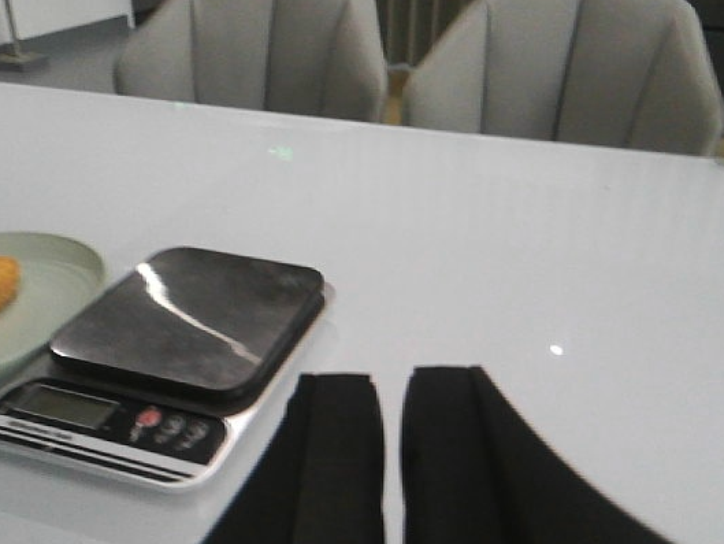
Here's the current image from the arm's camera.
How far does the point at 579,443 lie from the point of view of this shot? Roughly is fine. 16in
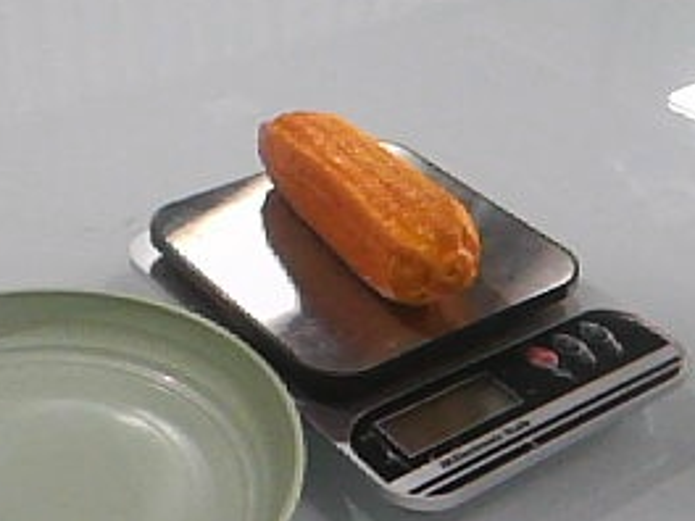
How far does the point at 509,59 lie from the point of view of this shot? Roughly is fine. 31in
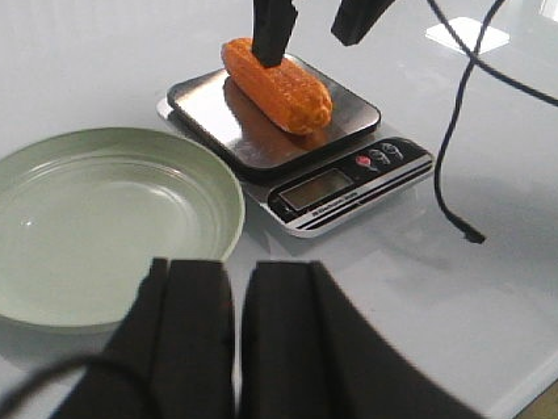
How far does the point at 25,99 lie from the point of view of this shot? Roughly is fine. 23in
